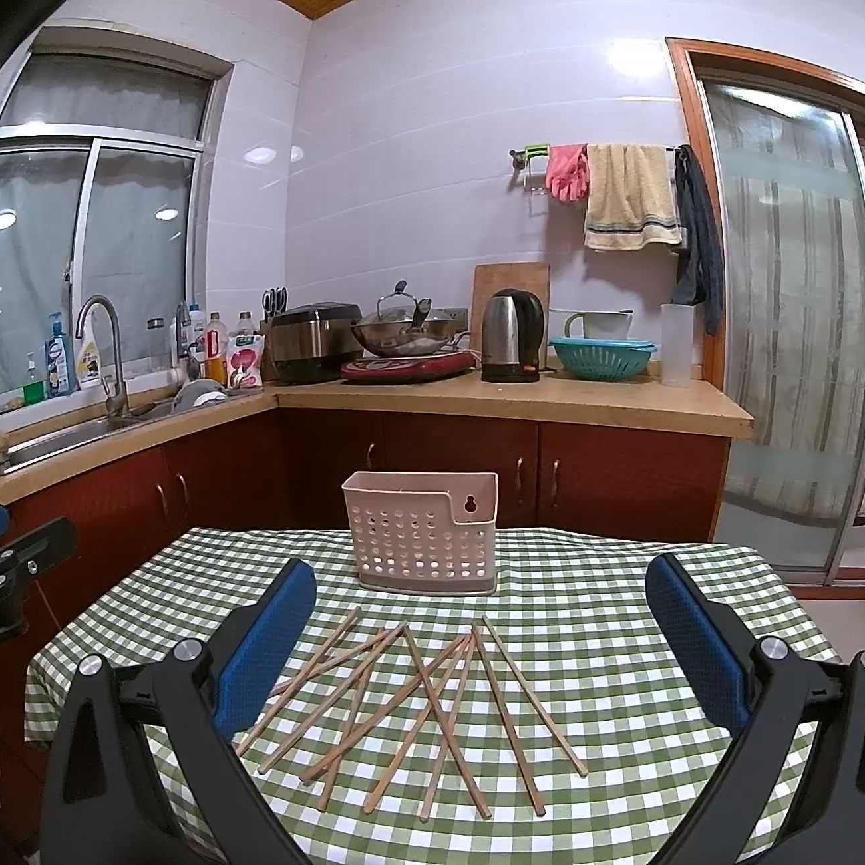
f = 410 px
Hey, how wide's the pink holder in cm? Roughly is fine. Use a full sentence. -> From the image, the width of the pink holder is estimated at 18 centimeters.
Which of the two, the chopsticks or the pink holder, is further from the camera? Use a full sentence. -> Between the chopsticks and the pink holder, the more distant from the lens is the pink holder.
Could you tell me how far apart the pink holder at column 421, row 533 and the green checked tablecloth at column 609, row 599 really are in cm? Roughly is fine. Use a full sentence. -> Measured point to point, the pink holder and the green checked tablecloth are 25 centimeters apart.
